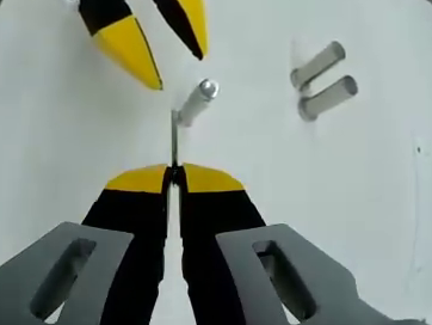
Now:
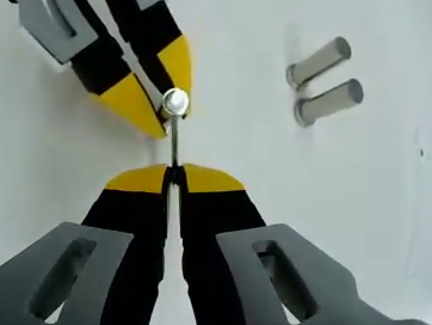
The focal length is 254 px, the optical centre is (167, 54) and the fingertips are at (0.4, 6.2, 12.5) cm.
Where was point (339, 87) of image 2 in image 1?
[336, 83]
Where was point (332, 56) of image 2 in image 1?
[329, 58]
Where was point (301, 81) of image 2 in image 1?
[303, 83]
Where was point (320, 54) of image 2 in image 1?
[319, 57]
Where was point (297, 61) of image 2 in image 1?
[299, 66]
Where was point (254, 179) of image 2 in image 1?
[258, 179]
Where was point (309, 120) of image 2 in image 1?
[312, 115]
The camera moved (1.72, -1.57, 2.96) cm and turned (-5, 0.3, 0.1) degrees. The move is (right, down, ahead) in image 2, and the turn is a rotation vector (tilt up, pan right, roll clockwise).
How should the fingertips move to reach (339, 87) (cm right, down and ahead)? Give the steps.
Same point in image 1: (336, 83)
Lens distortion: large, but it has little effect on this depth
Without the rotation = (336, 83) rotated by (5, -0.3, -0.1) degrees = (333, 60)
Shift in y = 60 - 87 = -27 px
Pixels from centre = 60 - 54 = 6 px
Depth = (focal length · move down - pixels from centre · move ahead) / shift = (254 · (-1.57) - 6 · 2.96) / (-27) = (-398.78 - 17.76) / (-27) = -416.54 / (-27) = 15.4 cm
Right of the camera ≈ 12.6 cm
Down from the camera ≈ 2.4 cm
From the fingertips = (right, down, depth) - fingertips = (12.6, 2.4, 15.4) - (0.4, 6.2, 12.5) = (12.2, -3.8, 2.9) cm
Between the fingers? no
